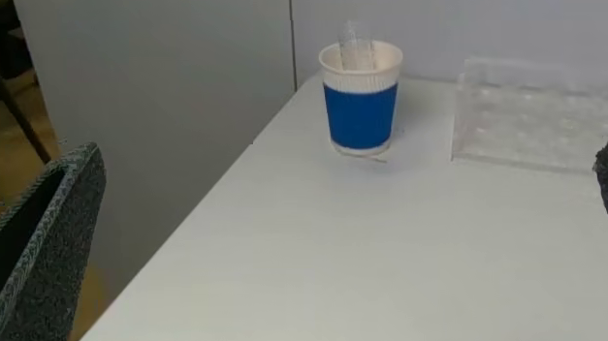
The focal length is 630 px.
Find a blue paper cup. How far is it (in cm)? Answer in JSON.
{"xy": [360, 92], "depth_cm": 55.3}
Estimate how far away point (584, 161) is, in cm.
56.1
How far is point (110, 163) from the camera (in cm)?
105.4
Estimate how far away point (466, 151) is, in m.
0.595
